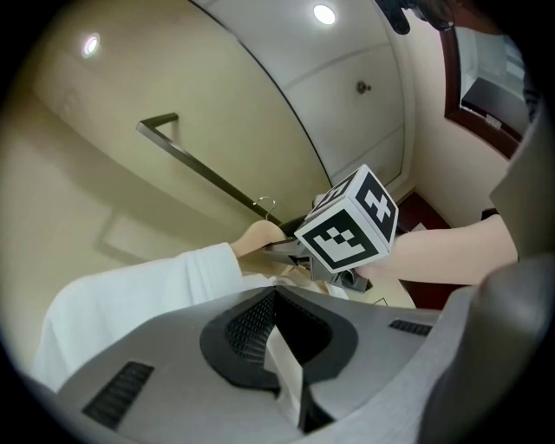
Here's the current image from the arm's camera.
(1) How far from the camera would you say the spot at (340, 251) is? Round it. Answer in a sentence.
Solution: The camera is separated from the spot at (340, 251) by 12 centimeters.
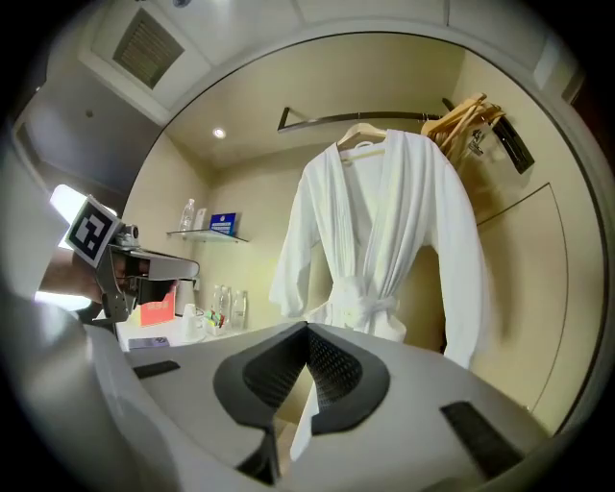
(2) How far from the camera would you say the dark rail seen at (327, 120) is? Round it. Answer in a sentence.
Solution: The camera is separated from the dark rail seen at (327, 120) by 48 centimeters.
